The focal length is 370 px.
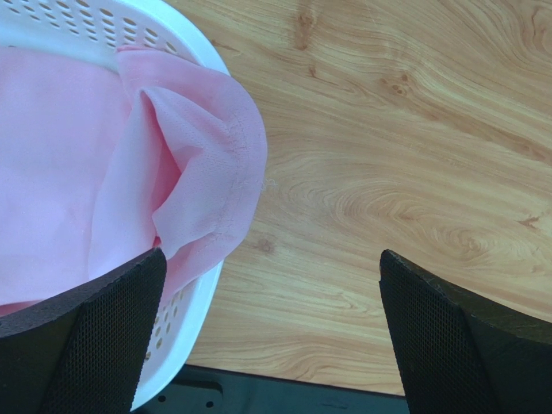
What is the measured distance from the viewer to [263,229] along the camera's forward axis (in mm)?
304

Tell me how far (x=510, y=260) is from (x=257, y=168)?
31.5cm

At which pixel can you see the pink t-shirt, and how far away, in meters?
(13, 172), 0.227 meters

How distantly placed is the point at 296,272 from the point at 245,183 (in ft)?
0.524

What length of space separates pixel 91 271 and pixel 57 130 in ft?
0.301

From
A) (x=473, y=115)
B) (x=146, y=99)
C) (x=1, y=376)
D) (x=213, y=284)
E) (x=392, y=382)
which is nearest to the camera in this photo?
(x=1, y=376)

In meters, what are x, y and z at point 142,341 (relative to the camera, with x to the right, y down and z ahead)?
(-0.045, 0.045, 0.124)

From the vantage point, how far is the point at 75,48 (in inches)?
9.41

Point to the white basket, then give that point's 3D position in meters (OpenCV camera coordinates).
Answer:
[186, 302], at (-0.052, 0.055, 0.216)

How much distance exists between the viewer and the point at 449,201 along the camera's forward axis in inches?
13.28

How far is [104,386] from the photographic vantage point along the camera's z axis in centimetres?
9.5

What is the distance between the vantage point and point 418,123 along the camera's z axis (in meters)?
0.315

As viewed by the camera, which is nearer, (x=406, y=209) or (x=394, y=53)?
(x=394, y=53)

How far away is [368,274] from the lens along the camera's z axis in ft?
1.095

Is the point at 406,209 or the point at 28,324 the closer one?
the point at 28,324

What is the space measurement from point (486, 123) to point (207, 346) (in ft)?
1.019

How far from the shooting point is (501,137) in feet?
1.101

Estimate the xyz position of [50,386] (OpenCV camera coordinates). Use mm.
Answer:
(-45, 36, 73)

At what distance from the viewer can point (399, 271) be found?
125 mm
